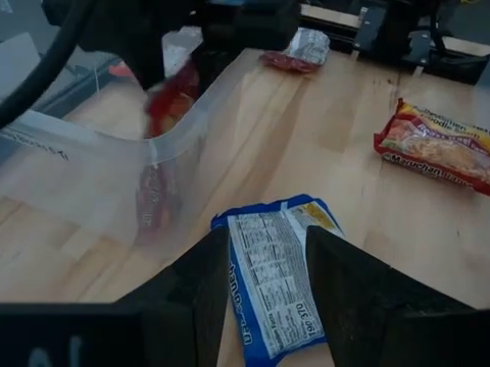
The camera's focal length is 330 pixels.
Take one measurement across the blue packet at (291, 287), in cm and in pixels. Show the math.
True span ≈ 12.9 cm
Opposite edges: (270, 203), (306, 347)
Span in pixels = sqrt((306 - 270)^2 + (347 - 203)^2) = 148 px
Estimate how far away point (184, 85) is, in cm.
22.8
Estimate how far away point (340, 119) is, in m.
0.452
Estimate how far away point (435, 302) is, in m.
0.060
